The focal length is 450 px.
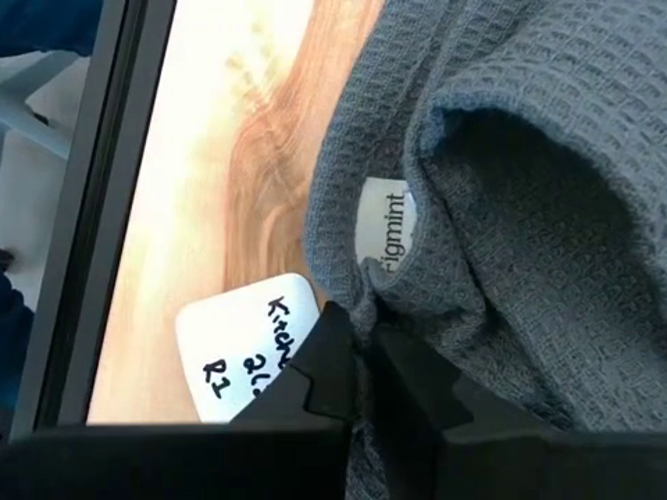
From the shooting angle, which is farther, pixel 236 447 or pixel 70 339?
pixel 70 339

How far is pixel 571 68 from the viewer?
0.275ft

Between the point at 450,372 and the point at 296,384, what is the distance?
0.084ft

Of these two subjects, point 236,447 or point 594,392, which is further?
point 594,392

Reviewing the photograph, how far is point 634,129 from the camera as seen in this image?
8.3 cm

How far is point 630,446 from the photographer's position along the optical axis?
3.5cm

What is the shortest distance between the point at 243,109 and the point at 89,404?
0.07 meters

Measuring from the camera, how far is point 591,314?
0.318 ft

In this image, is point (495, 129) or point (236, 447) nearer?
point (236, 447)

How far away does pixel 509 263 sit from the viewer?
0.10 metres

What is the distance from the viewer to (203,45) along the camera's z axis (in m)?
0.10

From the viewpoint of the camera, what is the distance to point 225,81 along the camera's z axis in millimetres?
97

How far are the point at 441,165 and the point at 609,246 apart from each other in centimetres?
3.8

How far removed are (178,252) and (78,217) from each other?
0.079 feet

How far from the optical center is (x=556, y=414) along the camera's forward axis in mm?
97

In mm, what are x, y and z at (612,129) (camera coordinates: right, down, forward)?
(50, -22, 82)

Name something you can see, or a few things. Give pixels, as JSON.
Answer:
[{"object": "white label", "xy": [386, 221]}, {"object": "white handwritten tag", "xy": [249, 340]}]

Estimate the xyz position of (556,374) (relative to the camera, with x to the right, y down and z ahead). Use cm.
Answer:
(4.7, 2.6, 9.6)
